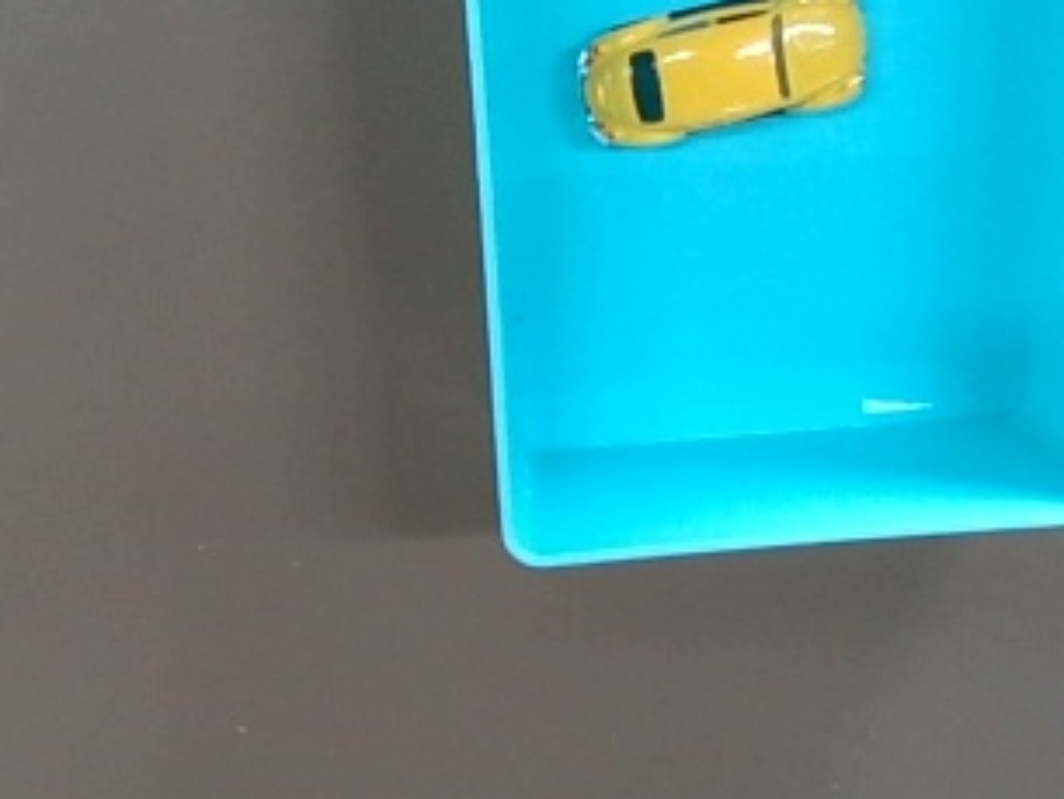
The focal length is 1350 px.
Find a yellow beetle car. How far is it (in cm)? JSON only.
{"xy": [683, 74], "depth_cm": 49.6}
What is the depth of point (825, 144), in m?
0.54
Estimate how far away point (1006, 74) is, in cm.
52.5
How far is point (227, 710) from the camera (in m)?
0.64
